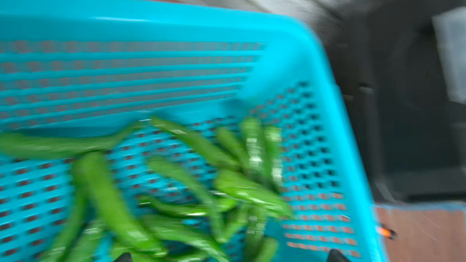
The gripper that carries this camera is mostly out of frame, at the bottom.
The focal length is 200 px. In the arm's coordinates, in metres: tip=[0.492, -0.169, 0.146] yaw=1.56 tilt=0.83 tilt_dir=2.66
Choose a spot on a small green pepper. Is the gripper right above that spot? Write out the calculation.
Small green pepper: pixel (167, 227)
Going straight down, the gripper lands at: (188, 228)
Error right in the picture: about -0.018 m
Error up in the picture: about 0.002 m
Picture right, in the arm's axes = (cos(yaw), sin(yaw)) = (cos(1.56), sin(1.56)) = (0.011, 1.000)
Picture up, in the arm's axes = (-sin(yaw), cos(yaw)) = (-1.000, 0.011)
Move = error right * picture right + error up * picture up = -0.018 * (0.011, 1.000) + 0.002 * (-1.000, 0.011) = (-0.002, -0.018) m
Target = tip + move = (0.492, -0.169) + (-0.002, -0.018) = (0.490, -0.187) m
Length of the move = sqrt((-0.002)^2 + (-0.018)^2) = 0.018 m
Lined up (within 0.02 m)? 0.018 < 0.02, so yes
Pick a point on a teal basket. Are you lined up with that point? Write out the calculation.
Teal basket: pixel (70, 64)
Going straight down, the gripper lands at: (188, 228)
Error right in the picture: about -0.090 m
Error up in the picture: about 0.101 m
Picture right, in the arm's axes = (cos(yaw), sin(yaw)) = (cos(1.56), sin(1.56)) = (0.011, 1.000)
Picture up, in the arm's axes = (-sin(yaw), cos(yaw)) = (-1.000, 0.011)
Move = error right * picture right + error up * picture up = -0.090 * (0.011, 1.000) + 0.101 * (-1.000, 0.011) = (-0.102, -0.089) m
Target = tip + move = (0.492, -0.169) + (-0.102, -0.089) = (0.390, -0.258) m
Length of the move = sqrt((-0.102)^2 + (-0.089)^2) = 0.135 m
Lined up (within 0.02 m)? 0.135 >= 0.02, so no
